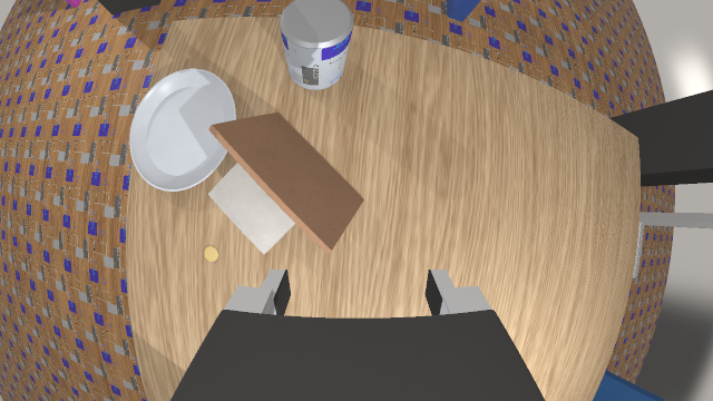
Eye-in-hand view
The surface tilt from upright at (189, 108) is 90 degrees.
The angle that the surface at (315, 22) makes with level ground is 0 degrees.
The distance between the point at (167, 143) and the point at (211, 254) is 16cm.
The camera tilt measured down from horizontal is 82 degrees.
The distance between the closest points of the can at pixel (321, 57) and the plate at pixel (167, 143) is 8cm.
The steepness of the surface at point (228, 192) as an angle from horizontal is 0 degrees.
